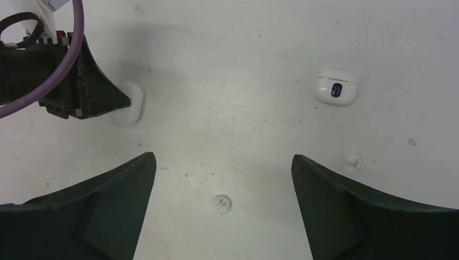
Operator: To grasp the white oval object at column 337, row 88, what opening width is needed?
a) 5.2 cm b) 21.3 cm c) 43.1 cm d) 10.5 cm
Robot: a) 5.2 cm
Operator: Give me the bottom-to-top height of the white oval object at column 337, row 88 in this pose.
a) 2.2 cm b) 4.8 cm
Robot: a) 2.2 cm
